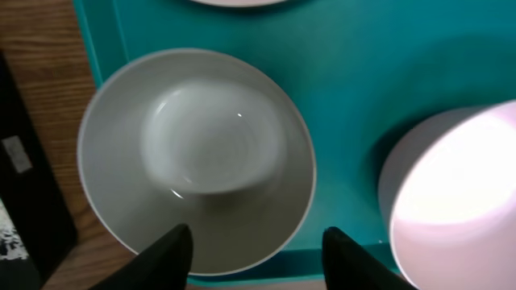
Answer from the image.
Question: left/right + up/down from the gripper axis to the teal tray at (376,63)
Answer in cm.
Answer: 7.3 right, 4.7 up

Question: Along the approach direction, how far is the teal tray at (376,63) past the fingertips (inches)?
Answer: 3.7

